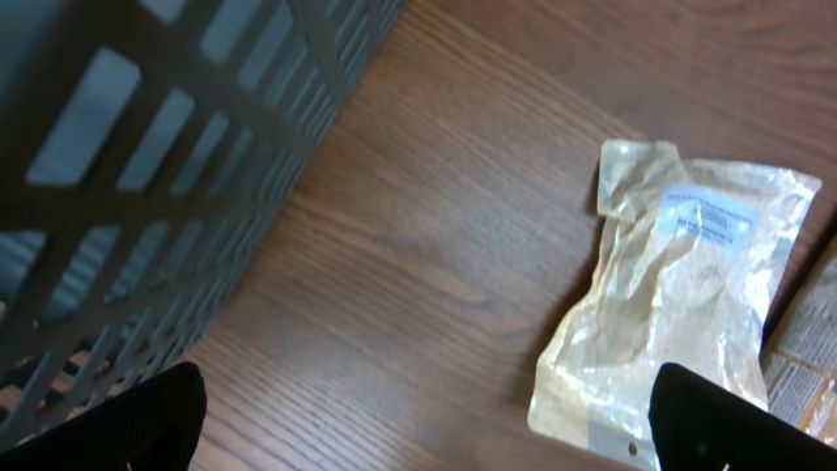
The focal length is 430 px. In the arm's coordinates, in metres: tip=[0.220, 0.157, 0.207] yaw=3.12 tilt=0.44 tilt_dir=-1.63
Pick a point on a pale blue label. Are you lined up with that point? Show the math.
Pale blue label: pixel (708, 216)
Spot straight below the gripper: (413, 278)
Offset right in the image ≈ 0.196 m
Offset up in the image ≈ 0.046 m
Image right, in the arm's axes = (cos(yaw), sin(yaw)) = (cos(3.12), sin(3.12)) = (-1.000, 0.022)
Image up, in the arm's axes = (-sin(yaw), cos(yaw)) = (-0.022, -1.000)
Move = offset right × image right + offset up × image up = 0.196 × (-1.000, 0.022) + 0.046 × (-0.022, -1.000) = (-0.197, -0.042) m
Goal = tip + move = (0.220, 0.157) + (-0.197, -0.042) = (0.023, 0.115) m
Length of the move = √((-0.197)² + (-0.042)²) = 0.201 m
Lined up (within 0.02 m)? 0.201 ≥ 0.02, so no
